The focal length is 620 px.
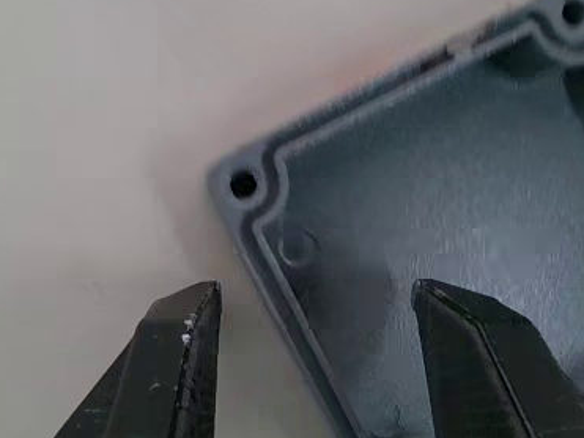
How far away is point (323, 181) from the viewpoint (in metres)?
0.11

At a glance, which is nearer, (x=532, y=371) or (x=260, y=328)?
(x=532, y=371)

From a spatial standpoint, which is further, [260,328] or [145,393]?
[260,328]

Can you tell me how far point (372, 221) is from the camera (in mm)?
110

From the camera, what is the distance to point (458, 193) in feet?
0.37

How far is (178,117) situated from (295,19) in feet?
0.09

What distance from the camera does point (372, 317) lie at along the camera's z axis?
0.11 meters

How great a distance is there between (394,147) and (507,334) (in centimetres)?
4.6

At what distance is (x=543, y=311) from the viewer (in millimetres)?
116

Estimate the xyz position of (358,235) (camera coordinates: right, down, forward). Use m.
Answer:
(0.011, 0.003, 0.109)

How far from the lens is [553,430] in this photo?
0.06 meters

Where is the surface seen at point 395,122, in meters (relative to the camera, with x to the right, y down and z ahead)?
(0.018, -0.017, 0.111)

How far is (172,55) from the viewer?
110 mm

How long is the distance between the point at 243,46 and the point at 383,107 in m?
0.03

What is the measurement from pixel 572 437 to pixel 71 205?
8.4 cm

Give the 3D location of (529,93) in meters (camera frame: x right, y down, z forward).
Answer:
(0.043, -0.023, 0.116)

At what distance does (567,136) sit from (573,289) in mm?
28

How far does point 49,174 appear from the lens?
0.347ft

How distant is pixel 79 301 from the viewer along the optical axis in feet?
0.35

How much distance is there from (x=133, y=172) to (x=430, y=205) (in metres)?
0.05
